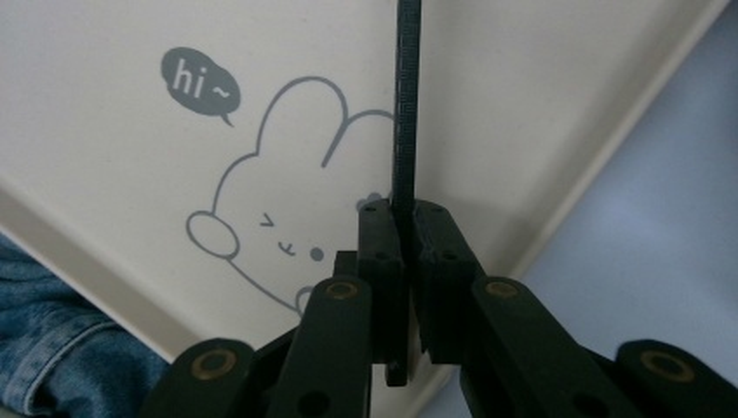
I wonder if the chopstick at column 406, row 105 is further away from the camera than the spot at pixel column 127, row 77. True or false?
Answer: false
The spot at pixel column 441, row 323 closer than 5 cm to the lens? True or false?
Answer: false
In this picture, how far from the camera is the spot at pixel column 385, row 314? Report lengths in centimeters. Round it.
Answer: 8 cm
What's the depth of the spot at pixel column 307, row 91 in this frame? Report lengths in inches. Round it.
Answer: 4 in
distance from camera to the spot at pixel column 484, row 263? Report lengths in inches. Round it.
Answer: 4 in
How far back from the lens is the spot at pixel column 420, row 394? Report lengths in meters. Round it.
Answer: 0.10 m
